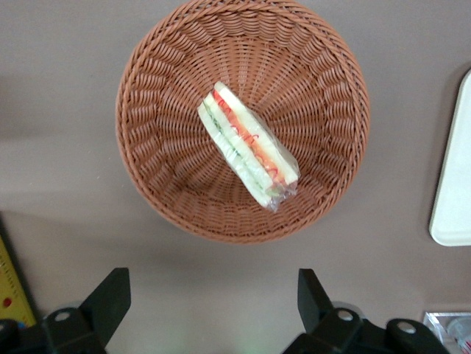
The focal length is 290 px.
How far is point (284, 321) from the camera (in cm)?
51.6
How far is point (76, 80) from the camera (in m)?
0.36
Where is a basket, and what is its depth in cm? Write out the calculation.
Pixel: (287, 63)
Endpoints: (116, 121), (369, 121)
Size in the image = 369 - 116 = 253 px
True size ≈ 28.6 cm
Depth = focal length * true size / size in the image = 290 * 28.6 / 253 = 32.8 cm
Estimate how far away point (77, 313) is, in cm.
10.6
